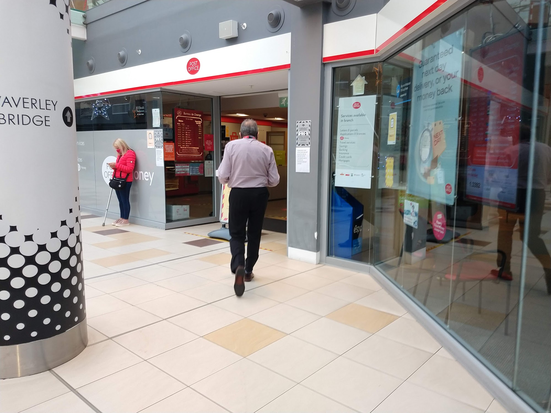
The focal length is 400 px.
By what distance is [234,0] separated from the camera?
18.3 ft

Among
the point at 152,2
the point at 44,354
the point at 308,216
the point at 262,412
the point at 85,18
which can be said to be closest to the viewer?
the point at 262,412

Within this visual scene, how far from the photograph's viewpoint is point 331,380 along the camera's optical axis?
2.49 meters

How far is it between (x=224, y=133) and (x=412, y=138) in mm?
5467

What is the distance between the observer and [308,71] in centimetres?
489

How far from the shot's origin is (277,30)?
16.9 ft

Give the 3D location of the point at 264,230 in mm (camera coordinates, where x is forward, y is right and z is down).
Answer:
(7348, -193, 444)

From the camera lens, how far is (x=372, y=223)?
4.79 m

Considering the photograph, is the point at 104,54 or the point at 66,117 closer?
the point at 66,117

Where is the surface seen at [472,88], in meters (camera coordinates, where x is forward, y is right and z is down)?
(2.87, 1.40, -0.84)

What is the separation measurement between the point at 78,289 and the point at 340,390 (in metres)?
1.85

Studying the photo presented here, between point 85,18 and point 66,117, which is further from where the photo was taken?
point 85,18

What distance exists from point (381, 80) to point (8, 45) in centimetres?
354

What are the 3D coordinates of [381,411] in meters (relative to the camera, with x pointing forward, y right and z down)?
(2.19, 0.57, 1.11)

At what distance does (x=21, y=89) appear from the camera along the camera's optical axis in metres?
2.35

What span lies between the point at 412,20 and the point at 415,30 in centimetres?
11

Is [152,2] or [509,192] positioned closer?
[509,192]

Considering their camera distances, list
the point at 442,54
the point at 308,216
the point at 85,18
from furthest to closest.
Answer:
the point at 85,18, the point at 308,216, the point at 442,54

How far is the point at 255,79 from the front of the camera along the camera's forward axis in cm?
581

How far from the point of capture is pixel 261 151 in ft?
13.2

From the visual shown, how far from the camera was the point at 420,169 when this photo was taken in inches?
142

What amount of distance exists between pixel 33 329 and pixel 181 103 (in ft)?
17.7

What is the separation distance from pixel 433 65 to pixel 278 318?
250 cm
